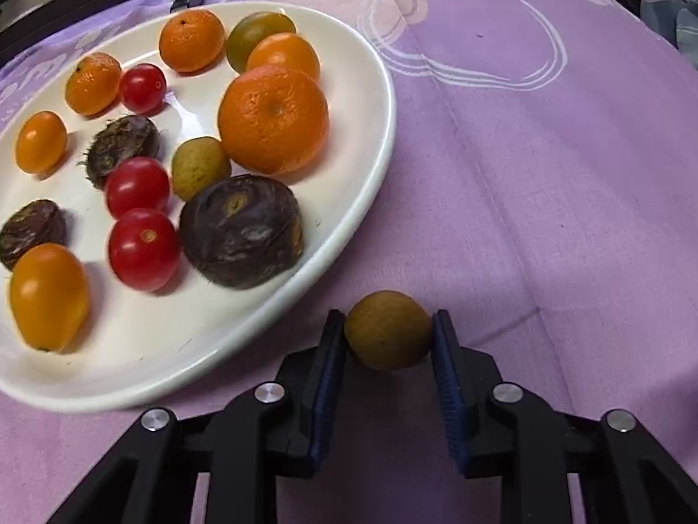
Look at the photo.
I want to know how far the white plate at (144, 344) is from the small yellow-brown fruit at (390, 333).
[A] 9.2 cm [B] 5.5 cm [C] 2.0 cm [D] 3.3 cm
[A] 9.2 cm
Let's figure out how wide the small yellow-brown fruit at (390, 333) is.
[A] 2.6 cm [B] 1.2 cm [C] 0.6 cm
[A] 2.6 cm
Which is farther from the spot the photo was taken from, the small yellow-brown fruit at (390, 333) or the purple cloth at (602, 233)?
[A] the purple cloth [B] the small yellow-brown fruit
[A] the purple cloth
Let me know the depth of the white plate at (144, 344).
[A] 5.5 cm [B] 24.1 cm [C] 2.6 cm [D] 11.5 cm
[D] 11.5 cm
